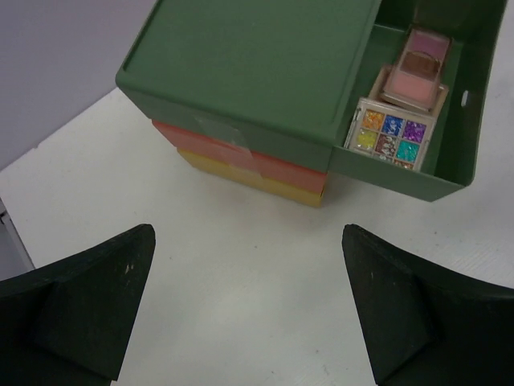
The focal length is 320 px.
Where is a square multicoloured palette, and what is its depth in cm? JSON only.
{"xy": [393, 134], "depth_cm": 28.7}
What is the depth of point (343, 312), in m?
0.40
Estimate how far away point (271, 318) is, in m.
0.41
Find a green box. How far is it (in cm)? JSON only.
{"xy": [268, 76], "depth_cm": 26.2}
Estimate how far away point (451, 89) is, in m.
0.30
